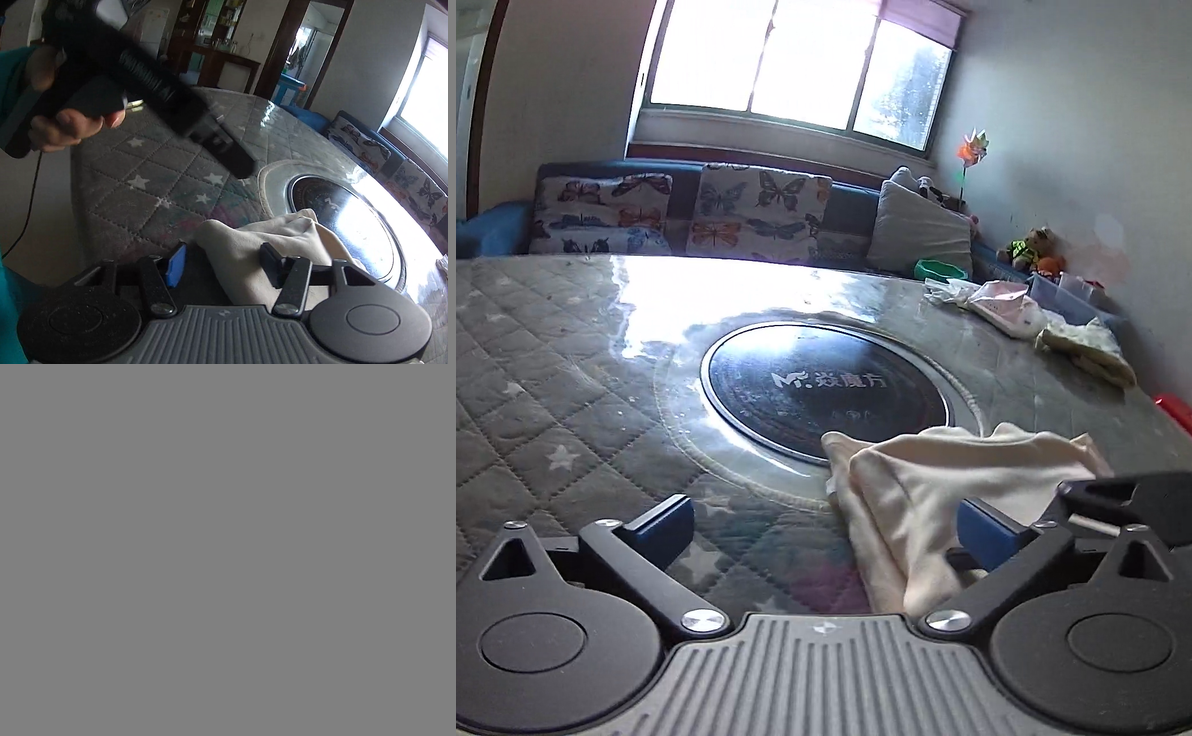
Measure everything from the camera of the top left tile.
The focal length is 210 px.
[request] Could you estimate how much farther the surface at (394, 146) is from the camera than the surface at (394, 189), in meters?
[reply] 0.203
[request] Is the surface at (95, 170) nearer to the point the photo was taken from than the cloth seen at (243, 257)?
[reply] Nope
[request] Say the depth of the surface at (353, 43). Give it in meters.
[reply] 1.507
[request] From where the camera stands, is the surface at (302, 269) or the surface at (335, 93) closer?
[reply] surface at (302, 269)
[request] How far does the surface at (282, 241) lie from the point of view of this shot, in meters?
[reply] 0.166
